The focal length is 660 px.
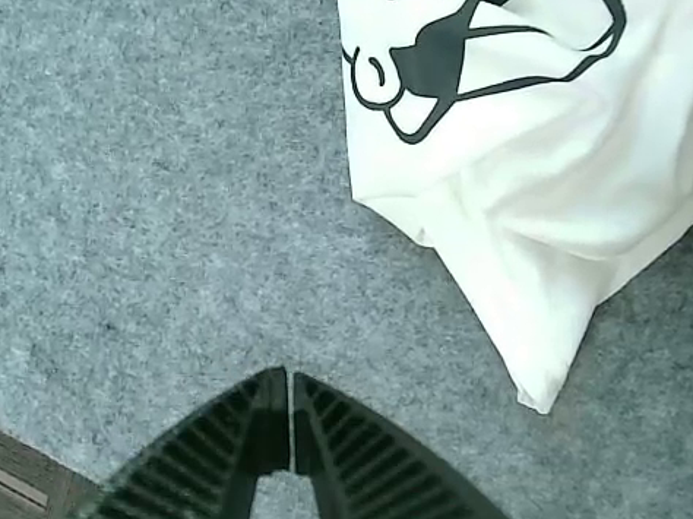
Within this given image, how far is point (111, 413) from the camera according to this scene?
0.318m

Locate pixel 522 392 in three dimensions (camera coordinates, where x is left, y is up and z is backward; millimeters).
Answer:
(-65, -50, -247)

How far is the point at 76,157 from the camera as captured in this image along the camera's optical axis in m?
0.315

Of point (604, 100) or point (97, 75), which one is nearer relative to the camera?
point (604, 100)

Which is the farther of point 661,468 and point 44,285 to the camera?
point 44,285

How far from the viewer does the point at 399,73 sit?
22.6 centimetres

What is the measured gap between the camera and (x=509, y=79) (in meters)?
0.211

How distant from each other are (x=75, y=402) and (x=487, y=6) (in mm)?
260

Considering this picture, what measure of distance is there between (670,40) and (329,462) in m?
0.173

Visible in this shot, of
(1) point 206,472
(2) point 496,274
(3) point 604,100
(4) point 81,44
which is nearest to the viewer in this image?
(1) point 206,472

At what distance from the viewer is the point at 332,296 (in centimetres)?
28.5

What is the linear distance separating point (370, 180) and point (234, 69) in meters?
0.089

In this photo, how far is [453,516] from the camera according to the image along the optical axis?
88mm

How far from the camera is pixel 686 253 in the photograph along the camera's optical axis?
24.7cm

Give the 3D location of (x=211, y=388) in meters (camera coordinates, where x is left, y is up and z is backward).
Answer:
(0.063, -0.060, -0.303)

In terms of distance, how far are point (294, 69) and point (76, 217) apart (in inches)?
5.07

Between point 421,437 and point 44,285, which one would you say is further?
point 44,285

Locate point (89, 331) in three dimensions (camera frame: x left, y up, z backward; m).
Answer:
(0.126, -0.035, -0.319)

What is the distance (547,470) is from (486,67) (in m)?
0.158

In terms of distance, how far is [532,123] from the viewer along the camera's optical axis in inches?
8.35

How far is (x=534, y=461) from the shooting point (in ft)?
0.873

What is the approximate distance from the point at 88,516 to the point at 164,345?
0.747 feet

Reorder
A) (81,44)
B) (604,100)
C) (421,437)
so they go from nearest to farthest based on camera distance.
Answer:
(604,100) < (421,437) < (81,44)
